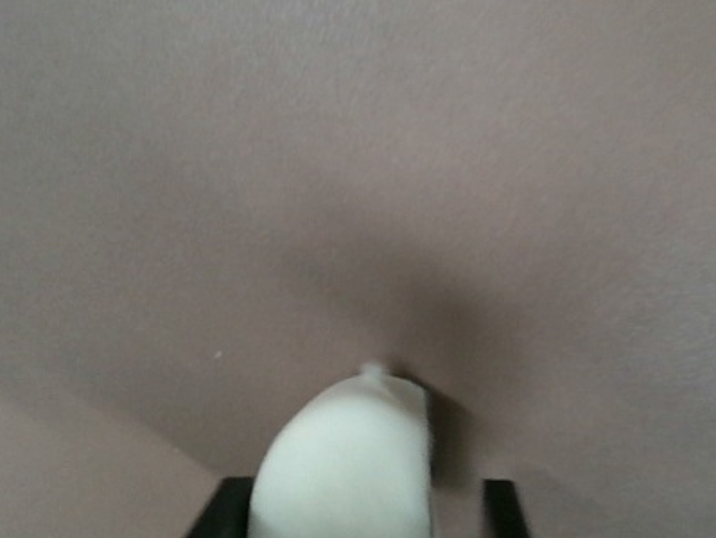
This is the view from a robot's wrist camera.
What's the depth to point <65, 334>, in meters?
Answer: Looks like 0.183 meters.
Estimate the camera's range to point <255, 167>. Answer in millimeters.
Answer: 166 millimeters or so.
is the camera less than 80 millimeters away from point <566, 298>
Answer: nope
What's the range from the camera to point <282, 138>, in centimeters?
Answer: Somewhere near 16.4 centimeters.
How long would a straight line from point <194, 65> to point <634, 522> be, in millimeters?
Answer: My estimate is 154 millimeters.
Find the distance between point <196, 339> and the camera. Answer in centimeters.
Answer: 17.7 centimeters.
